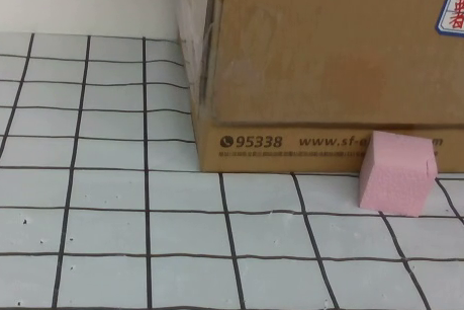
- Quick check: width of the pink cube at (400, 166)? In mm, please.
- 43 millimeters.
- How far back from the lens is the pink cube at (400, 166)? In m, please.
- 0.37 meters.
